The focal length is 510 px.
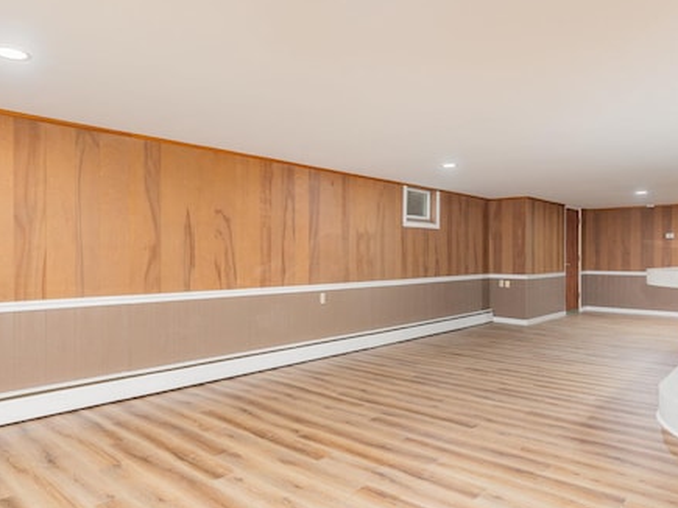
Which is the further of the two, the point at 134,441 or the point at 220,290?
the point at 220,290

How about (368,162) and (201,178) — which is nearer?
(201,178)

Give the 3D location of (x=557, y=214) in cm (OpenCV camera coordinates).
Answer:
(435, -78, 1043)

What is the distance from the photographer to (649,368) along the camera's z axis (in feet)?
18.8

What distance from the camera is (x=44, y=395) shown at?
3.87m

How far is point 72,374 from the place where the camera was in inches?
160

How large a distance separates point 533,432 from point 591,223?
931 centimetres

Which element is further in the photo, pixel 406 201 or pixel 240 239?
pixel 406 201

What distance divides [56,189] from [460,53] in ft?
10.5

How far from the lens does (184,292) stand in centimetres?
487

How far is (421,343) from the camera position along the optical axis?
7307 mm

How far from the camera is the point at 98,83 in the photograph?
3210 mm

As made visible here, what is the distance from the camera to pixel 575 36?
2611mm

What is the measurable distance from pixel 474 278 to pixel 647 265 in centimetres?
440

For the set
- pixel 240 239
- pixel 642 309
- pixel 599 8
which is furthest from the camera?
pixel 642 309

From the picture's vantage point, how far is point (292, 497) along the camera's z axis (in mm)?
2632

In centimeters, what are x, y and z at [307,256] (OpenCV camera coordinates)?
(-38, 3, 614)

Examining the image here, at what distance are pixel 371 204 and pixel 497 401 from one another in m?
3.40

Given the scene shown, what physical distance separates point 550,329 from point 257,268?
549cm

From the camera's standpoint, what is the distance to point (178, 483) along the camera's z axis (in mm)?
2765

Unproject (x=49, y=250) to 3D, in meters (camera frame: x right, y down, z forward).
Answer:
(-2.31, -0.03, 3.98)

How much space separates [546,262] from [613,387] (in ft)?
17.3

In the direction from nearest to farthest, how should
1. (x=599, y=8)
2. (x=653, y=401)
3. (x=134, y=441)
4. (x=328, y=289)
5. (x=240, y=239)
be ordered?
(x=599, y=8) → (x=134, y=441) → (x=653, y=401) → (x=240, y=239) → (x=328, y=289)
